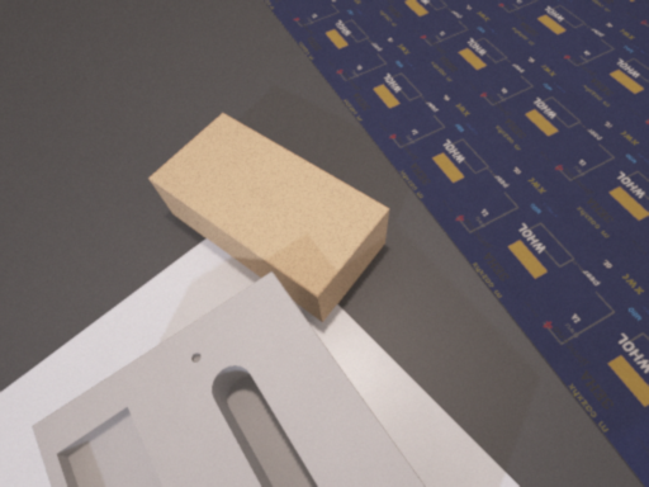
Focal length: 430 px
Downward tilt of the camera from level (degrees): 61°
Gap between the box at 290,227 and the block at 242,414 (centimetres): 0.9 cm
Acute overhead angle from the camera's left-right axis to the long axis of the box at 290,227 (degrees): 38°
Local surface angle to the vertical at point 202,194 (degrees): 90°
